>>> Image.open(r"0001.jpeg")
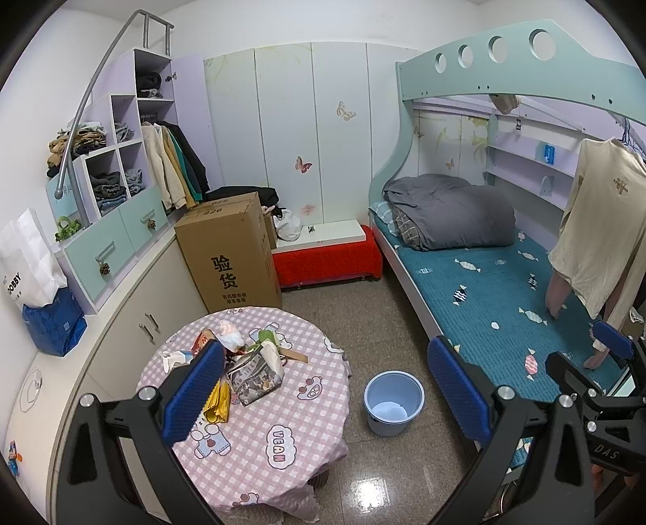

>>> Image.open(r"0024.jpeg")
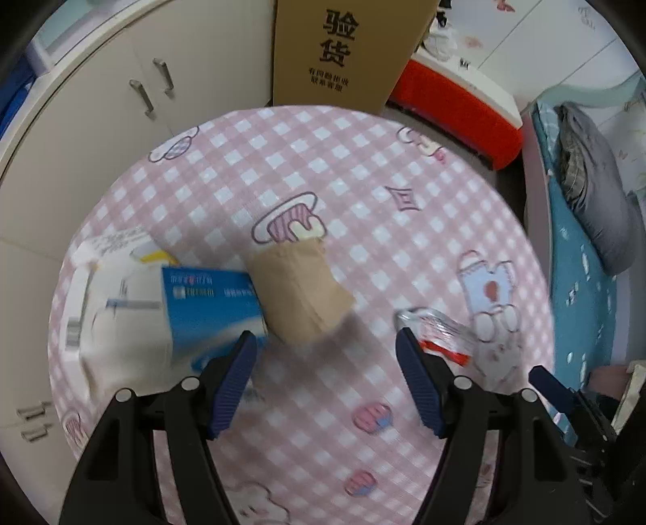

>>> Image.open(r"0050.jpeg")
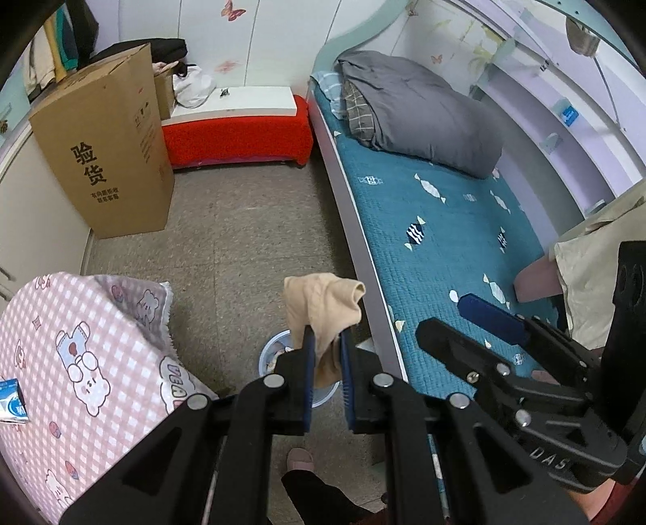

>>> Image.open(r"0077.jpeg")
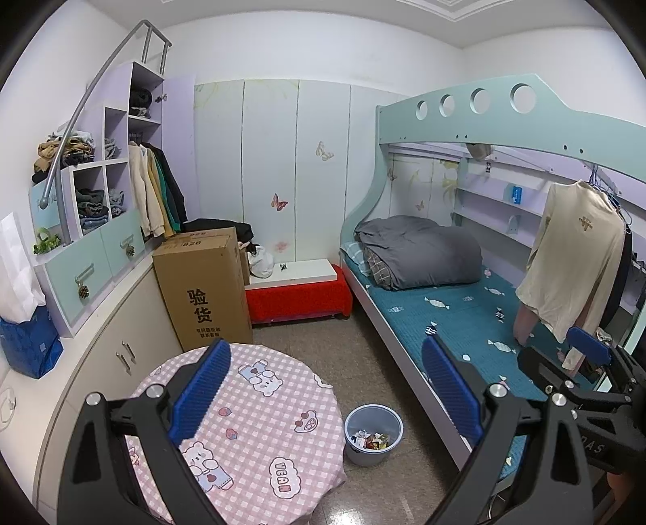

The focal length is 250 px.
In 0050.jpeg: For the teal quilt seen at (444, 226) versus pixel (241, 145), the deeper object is pixel (241, 145).
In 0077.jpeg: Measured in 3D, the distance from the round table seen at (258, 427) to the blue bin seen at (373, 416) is seventy-two centimetres.
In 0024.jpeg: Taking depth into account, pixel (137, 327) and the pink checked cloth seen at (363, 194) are seventeen centimetres apart.
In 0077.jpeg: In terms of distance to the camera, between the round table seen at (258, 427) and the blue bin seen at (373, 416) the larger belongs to the blue bin.
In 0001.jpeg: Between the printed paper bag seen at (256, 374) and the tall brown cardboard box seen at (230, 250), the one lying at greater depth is the tall brown cardboard box.
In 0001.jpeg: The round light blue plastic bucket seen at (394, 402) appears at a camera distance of one hundred five centimetres.
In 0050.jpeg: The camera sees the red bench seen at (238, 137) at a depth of one hundred seven centimetres.
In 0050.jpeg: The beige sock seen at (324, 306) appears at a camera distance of twelve centimetres.
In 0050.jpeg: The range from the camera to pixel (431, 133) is eighty-seven centimetres.
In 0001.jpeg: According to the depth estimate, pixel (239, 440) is forty centimetres from the camera.
